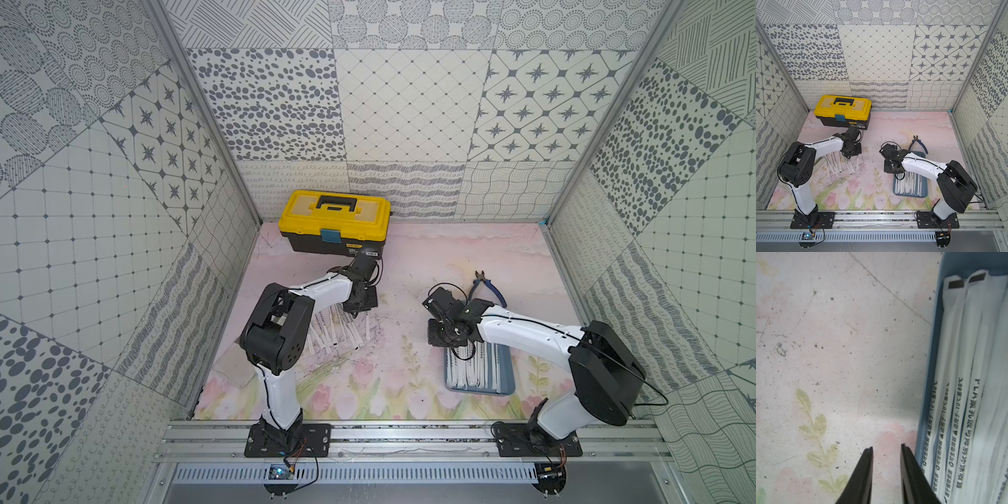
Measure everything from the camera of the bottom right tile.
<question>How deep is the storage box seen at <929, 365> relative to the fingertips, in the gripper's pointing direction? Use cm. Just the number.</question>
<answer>4.4</answer>
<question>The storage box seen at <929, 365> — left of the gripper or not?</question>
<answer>No</answer>
